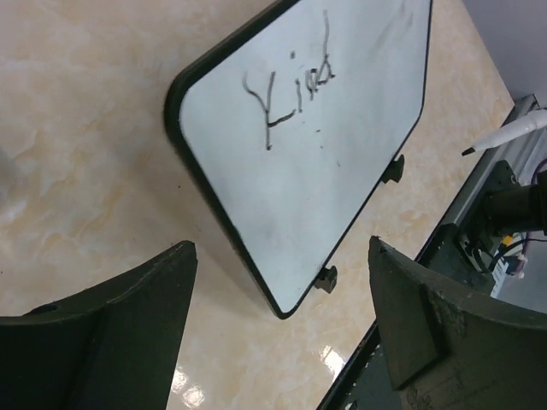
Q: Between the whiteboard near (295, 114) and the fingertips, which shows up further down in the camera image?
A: the fingertips
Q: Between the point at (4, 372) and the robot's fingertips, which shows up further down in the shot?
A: the point at (4, 372)
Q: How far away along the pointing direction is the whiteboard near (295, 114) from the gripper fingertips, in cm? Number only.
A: 7.6
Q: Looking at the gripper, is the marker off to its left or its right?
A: right
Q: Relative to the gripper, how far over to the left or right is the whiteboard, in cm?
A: 0.8 right
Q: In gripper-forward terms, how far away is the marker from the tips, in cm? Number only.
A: 6.4
